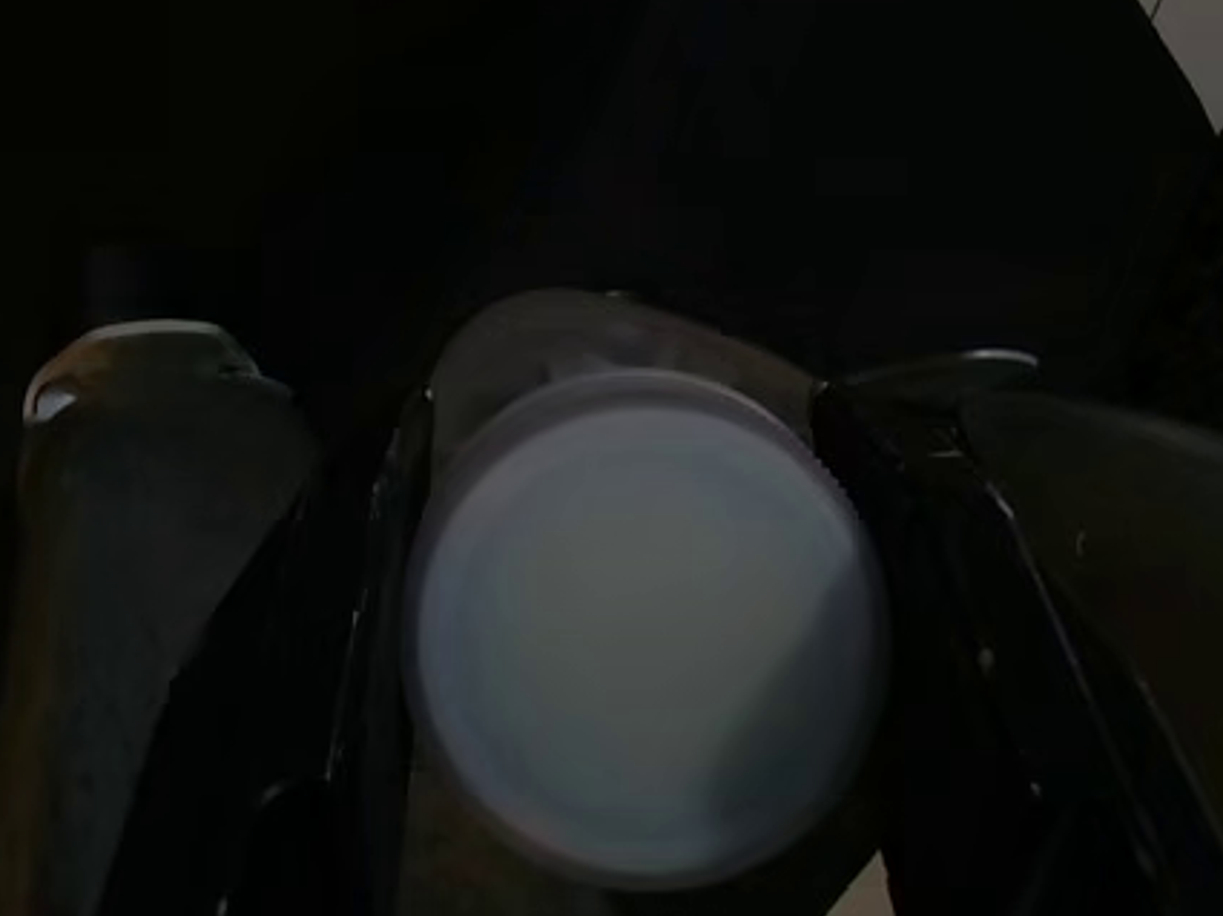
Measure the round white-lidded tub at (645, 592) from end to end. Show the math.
True span ≈ 3.8 cm
Opposite edges: (645, 371), (645, 885)
Span in pixels = 885 - 371 = 514 px
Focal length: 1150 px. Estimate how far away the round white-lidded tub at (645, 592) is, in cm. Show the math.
Distance = focal length · true span / span in pixels = 1150 · 3.8 / 514 = 8.5 cm
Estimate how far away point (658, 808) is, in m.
0.083
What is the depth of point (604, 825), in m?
0.083
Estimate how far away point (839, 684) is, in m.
0.084
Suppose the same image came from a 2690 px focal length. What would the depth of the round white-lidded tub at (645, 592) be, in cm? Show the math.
Distance = focal length · true span / span in pixels = 2690 · 3.8 / 514 = 19.9 cm
